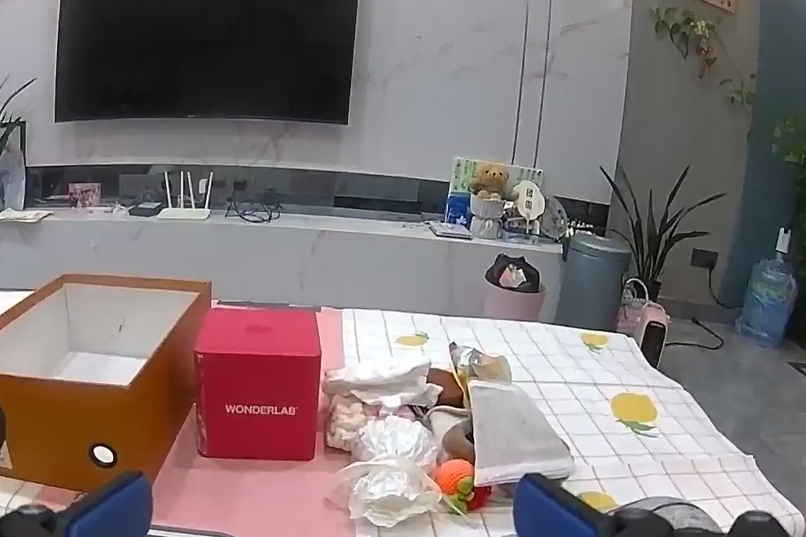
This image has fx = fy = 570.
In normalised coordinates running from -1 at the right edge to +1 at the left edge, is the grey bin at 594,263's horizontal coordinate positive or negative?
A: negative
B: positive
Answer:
A
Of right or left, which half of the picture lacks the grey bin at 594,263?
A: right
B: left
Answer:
B
